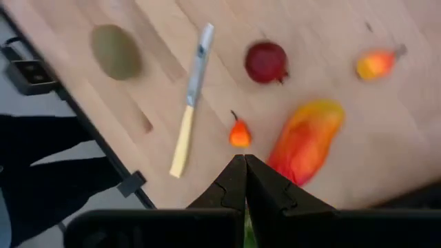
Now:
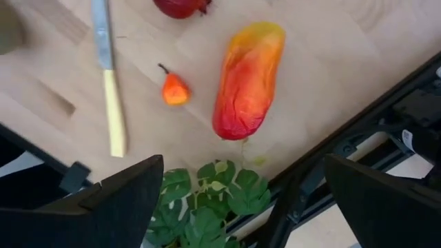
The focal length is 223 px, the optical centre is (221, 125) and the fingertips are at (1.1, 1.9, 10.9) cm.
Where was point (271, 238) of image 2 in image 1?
out of view
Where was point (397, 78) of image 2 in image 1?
[438, 171]
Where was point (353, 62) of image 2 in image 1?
[401, 147]
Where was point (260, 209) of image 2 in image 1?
out of view
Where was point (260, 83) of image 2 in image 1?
[316, 150]
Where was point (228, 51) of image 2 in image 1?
[293, 116]
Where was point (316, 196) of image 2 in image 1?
out of view
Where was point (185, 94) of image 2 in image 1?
[247, 140]
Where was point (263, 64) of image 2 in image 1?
[322, 135]
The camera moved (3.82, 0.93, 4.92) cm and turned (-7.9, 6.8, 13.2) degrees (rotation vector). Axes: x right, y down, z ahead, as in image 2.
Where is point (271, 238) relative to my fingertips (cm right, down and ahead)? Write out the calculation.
In image 1: out of view, so can't triangulate
Depth ≈ 24.1 cm
Right of the camera = (x - centre x) * depth / focal length = (271 - 221) * 24.1 / 223 = 5.4 cm
Down from the camera = (y - centre y) * depth / focal length = (238 - 125) * 24.1 / 223 = 12.2 cm
Offset = (right, down, depth) - fingertips = (5.4, 12.2, 24.1) - (1.1, 1.9, 10.9) = (4.3, 10.3, 13.2) cm
Between the fingers? no
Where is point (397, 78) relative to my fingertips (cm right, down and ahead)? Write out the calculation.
In image 1: (438, 171)
Lens distortion: too large to triangulate
Depth ≈ 23.9 cm
Right of the camera ≈ 19.2 cm
Down from the camera ≈ -5.1 cm
Offset = (right, down, depth) - fingertips = (19.2, -5.1, 23.9) - (1.1, 1.9, 10.9) = (18.1, -7.0, 13.0) cm
Between the fingers? no
